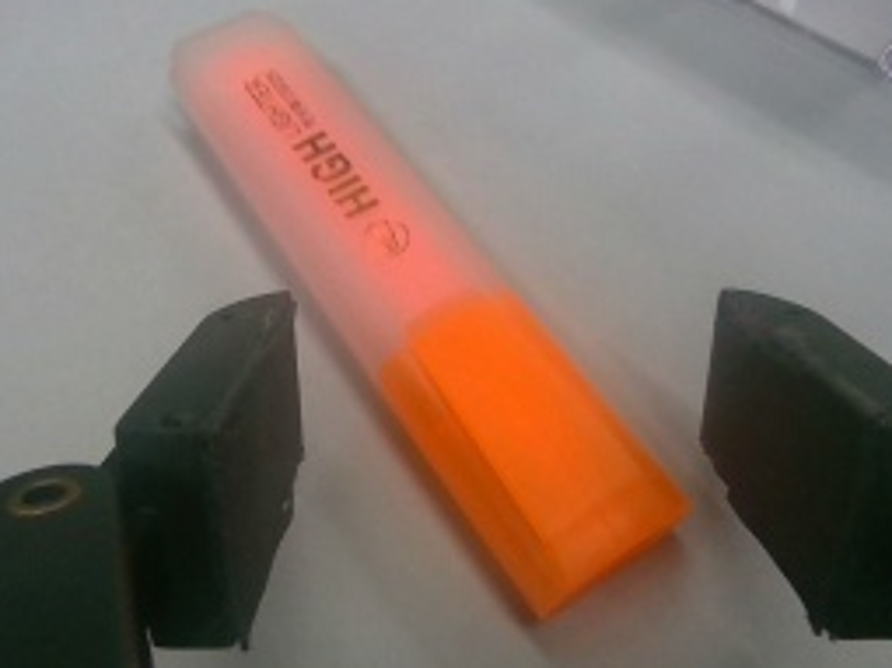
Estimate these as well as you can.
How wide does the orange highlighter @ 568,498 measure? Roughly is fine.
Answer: 2 cm
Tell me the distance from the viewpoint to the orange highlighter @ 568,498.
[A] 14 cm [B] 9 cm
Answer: B
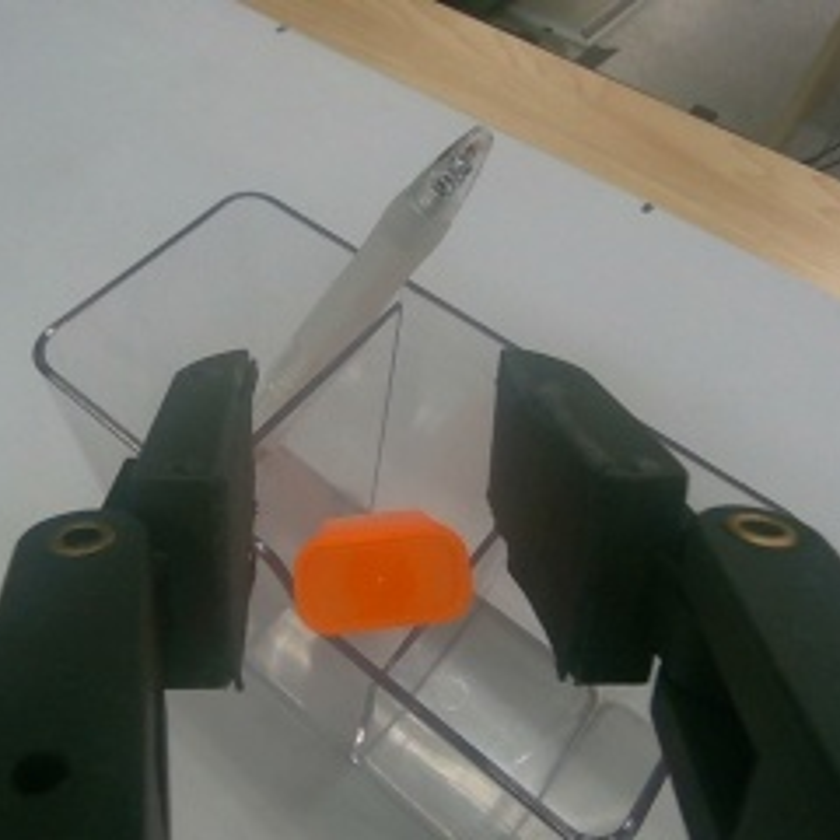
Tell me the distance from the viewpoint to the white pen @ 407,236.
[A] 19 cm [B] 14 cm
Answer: B
